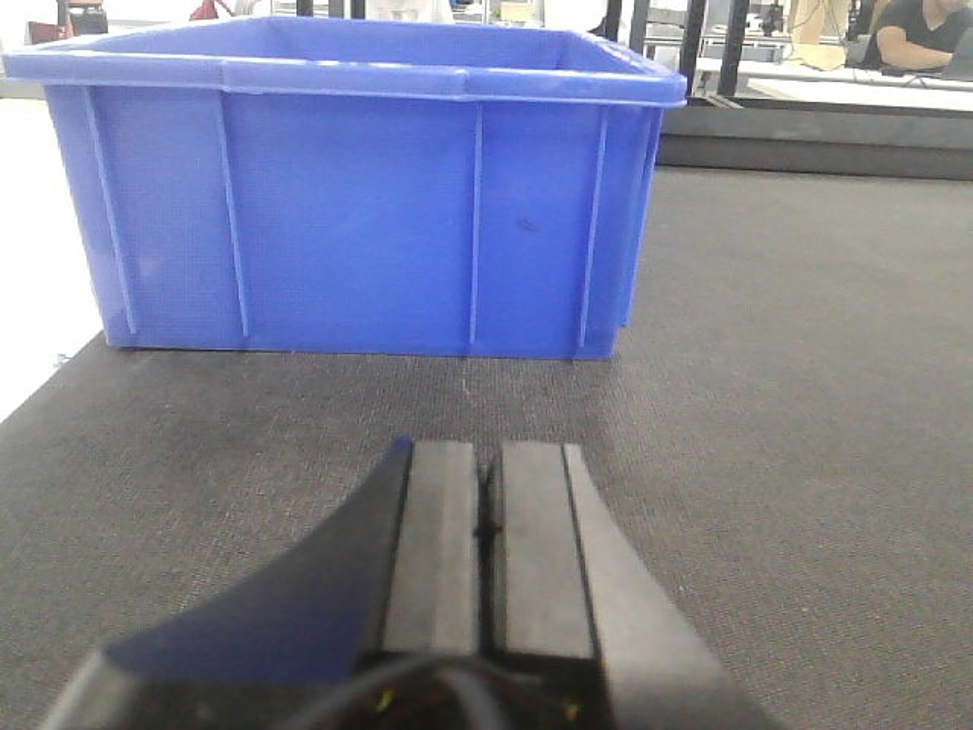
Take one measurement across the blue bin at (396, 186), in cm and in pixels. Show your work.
True size ≈ 32.3 cm
Edge pixels: (69, 178), (648, 193)
Apparent size = sqrt((648 - 69)^2 + (193 - 178)^2) = 579 px
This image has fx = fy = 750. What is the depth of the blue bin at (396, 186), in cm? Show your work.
Depth = focal length * true size / apparent size = 750 * 32.3 / 579 = 41.8 cm
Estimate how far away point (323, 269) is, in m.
0.44
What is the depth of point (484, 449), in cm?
37.5
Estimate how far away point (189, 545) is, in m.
0.31
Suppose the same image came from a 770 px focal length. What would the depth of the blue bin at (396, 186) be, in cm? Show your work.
Depth = focal length * true size / apparent size = 770 * 32.3 / 579 = 43.0 cm
